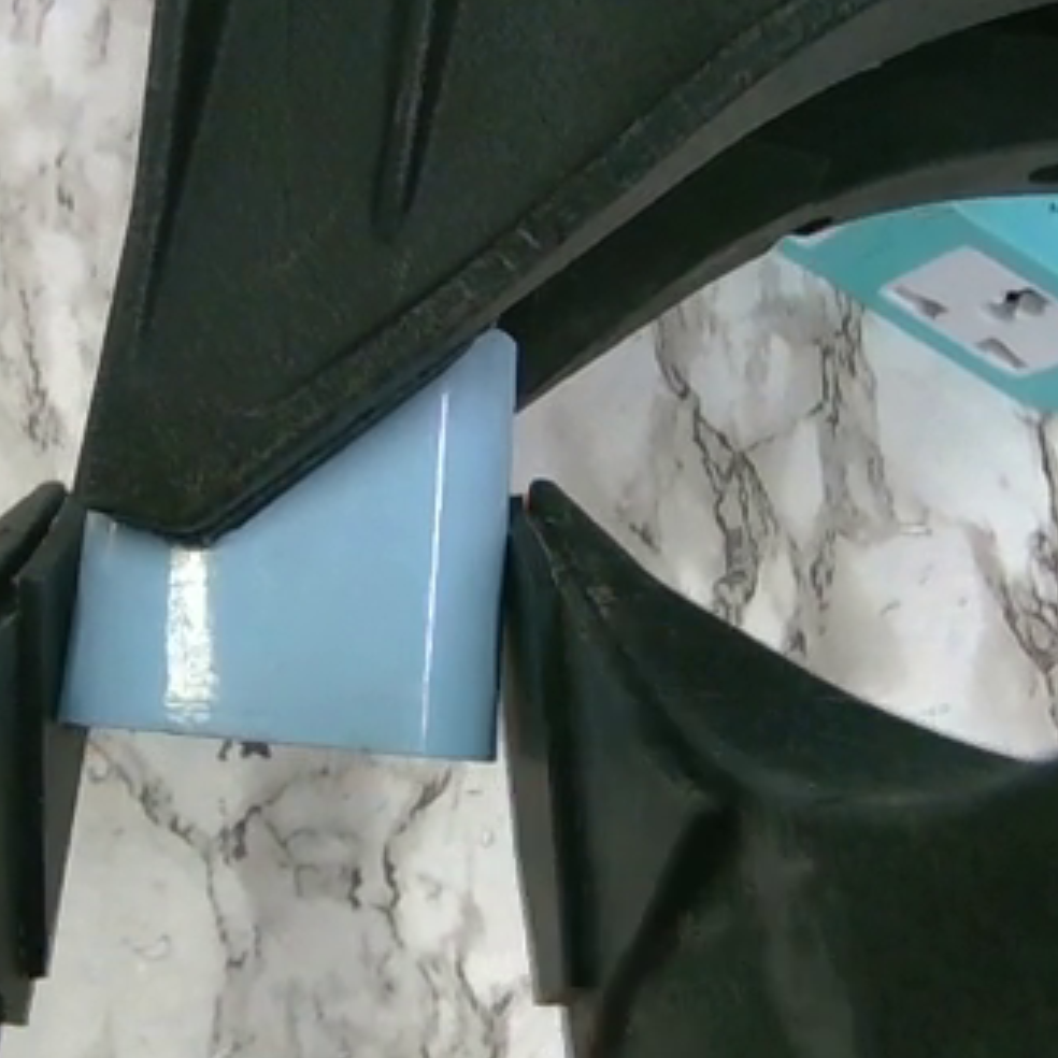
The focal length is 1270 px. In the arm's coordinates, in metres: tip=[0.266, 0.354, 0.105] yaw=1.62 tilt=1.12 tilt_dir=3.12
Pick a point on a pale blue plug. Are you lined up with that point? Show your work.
Pale blue plug: at (333, 624)
Where the gripper would land, going straight down: (305, 516)
Error right in the picture ≈ 0.000 m
Error up in the picture ≈ -0.014 m
Picture right, in the arm's axes = (cos(yaw), sin(yaw)) = (cos(1.62), sin(1.62)) = (-0.049, 0.999)
Picture up, in the arm's axes = (-sin(yaw), cos(yaw)) = (-0.999, -0.049)
Move = error right × picture right + error up × picture up = 0.000 × (-0.049, 0.999) + (-0.014) × (-0.999, -0.049) = (0.014, 0.001) m
New position = tip + move = (0.266, 0.354) + (0.014, 0.001) = (0.280, 0.355) m
Distance to move = √(0.014² + 0.001²) = 0.014 m
Lined up (within 0.02 m)? 0.014 < 0.02, so yes
